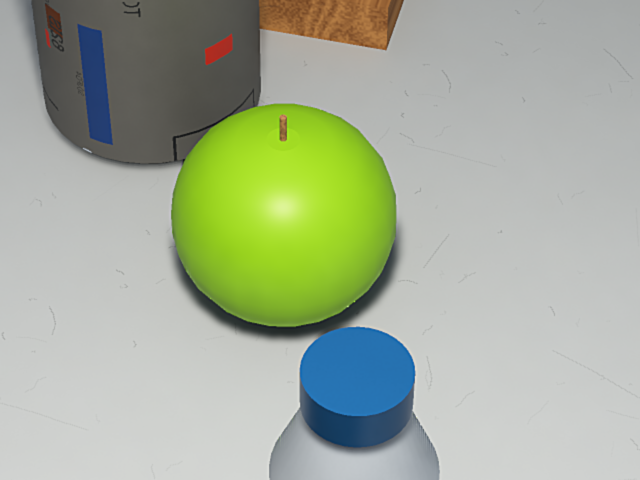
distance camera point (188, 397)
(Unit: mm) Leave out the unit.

667

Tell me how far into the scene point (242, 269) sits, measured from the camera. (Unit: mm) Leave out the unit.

645

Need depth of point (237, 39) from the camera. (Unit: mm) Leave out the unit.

718

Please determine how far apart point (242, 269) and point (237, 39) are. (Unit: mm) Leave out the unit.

112

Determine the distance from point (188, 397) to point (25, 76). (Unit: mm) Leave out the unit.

182

